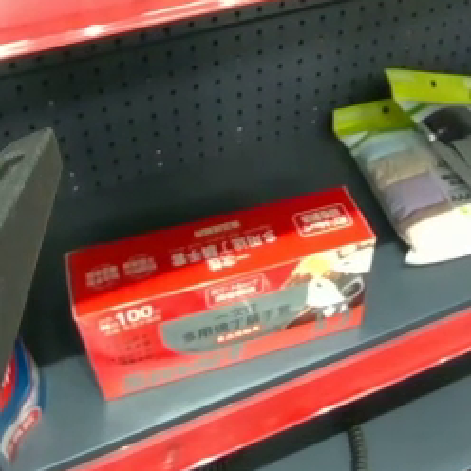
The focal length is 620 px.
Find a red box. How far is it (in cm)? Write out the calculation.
Pixel: (209, 291)
Edges: (78, 328), (370, 257)
Apparent span = √((370 − 78)² + (328 − 257)²) = 301 px
True span ≈ 23.6 cm
Distance from the camera = focal length × true span ÷ apparent span = 620 × 23.6 ÷ 301 = 48.6 cm
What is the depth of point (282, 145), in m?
0.774
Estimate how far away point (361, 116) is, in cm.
76.2
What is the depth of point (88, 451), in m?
0.498
